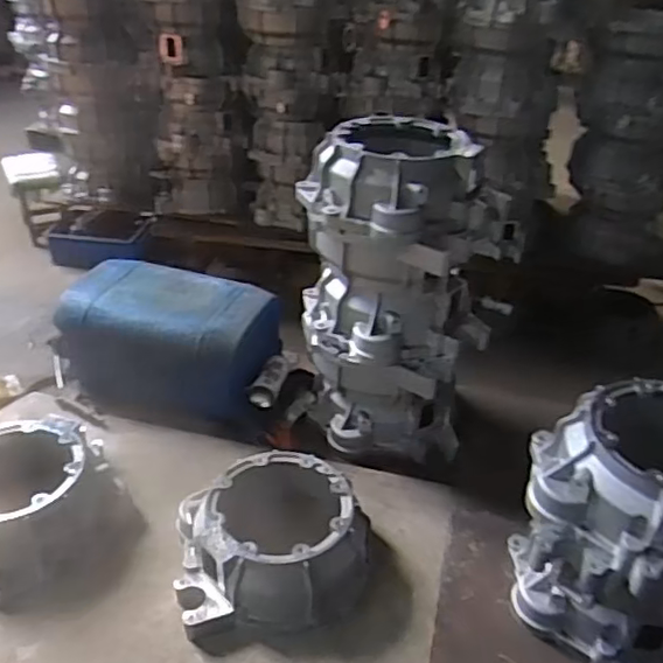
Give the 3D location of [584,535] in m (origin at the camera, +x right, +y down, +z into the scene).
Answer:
(0.350, 0.282, 0.947)

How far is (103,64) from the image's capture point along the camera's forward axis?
2560 mm

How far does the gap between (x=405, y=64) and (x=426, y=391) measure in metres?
1.487

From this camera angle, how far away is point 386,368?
4.447 feet

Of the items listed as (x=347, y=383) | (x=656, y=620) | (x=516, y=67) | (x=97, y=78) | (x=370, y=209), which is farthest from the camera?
(x=97, y=78)

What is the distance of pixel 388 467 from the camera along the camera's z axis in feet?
4.941

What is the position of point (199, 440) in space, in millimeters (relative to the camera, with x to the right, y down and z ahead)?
(-292, 240, 1505)

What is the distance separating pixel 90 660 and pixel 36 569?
0.677 ft

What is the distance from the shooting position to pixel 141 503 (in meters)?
1.324

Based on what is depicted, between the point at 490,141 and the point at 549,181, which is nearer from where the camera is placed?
the point at 490,141

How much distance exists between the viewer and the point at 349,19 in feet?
8.088

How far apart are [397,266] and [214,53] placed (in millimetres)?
1595

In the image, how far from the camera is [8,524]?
44.55 inches

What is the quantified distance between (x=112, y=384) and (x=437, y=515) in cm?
76.9

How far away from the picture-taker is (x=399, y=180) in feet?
3.898

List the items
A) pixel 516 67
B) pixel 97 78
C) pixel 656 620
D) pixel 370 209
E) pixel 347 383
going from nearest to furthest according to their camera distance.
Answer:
pixel 656 620 → pixel 370 209 → pixel 347 383 → pixel 516 67 → pixel 97 78

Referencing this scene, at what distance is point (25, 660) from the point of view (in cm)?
102.7

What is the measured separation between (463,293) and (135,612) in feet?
2.729

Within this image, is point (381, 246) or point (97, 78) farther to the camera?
point (97, 78)

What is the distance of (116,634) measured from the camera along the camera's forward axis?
104.7 cm

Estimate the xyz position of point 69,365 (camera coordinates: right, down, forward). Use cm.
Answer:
(-64.1, 8.4, 167.2)

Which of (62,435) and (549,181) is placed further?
(549,181)

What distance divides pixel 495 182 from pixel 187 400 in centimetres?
145.7
